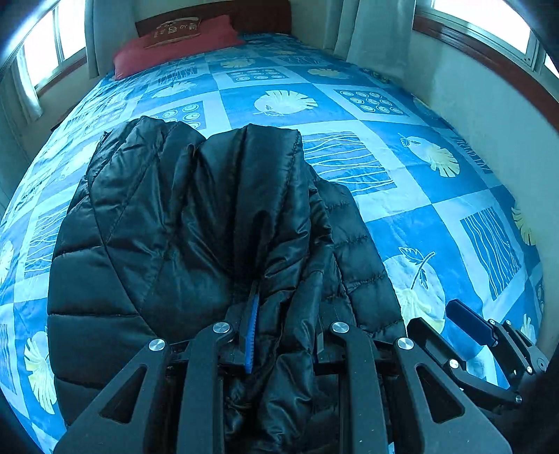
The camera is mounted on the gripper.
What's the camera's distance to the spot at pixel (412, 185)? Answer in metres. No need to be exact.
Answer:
Approximately 0.28 metres.
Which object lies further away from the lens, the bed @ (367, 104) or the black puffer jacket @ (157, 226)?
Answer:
Probably the bed.
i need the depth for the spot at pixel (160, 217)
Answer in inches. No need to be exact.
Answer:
It's about 6 inches away.
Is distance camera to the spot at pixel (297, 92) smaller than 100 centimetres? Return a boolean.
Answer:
true
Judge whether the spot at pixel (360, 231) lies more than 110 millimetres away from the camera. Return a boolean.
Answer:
true
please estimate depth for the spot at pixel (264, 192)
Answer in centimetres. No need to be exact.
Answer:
That's 13 centimetres.
